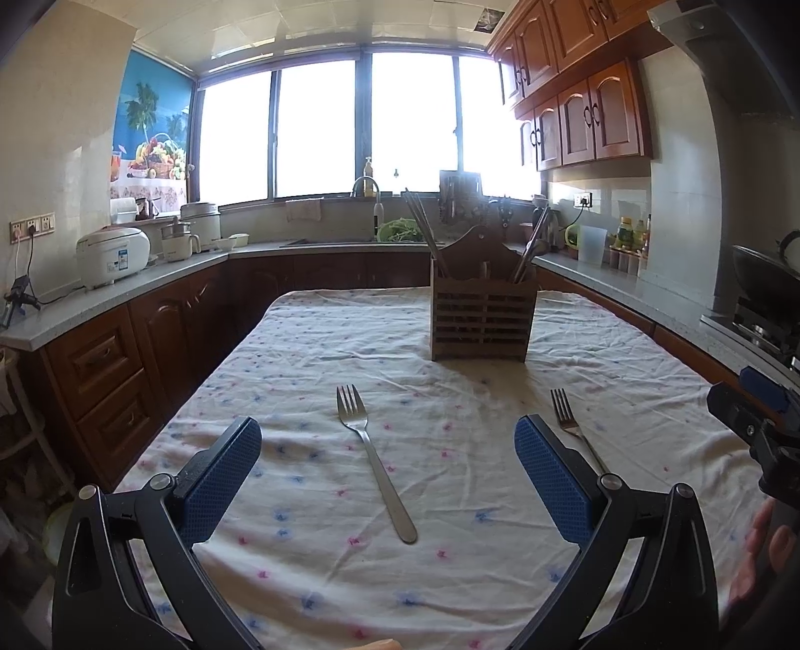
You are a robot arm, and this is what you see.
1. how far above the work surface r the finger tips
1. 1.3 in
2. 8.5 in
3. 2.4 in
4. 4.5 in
4. 4.5 in
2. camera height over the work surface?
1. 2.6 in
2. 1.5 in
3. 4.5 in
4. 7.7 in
4. 7.7 in
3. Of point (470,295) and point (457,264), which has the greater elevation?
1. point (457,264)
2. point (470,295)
1. point (457,264)
